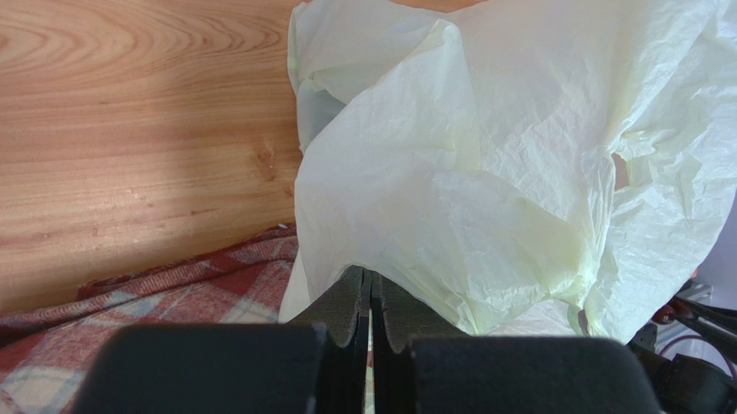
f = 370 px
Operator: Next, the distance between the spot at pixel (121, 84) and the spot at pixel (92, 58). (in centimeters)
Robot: Around 2.2 centimeters, point to point.
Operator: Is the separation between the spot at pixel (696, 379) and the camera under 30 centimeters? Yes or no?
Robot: No
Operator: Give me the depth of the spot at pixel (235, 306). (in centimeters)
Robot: Around 28.7 centimeters.
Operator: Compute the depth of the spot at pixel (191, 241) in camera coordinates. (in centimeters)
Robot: 29.2 centimeters, roughly.
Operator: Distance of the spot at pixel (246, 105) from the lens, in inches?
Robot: The depth is 11.6 inches.
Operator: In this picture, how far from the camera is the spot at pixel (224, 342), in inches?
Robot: The camera is 1.3 inches from the spot at pixel (224, 342).
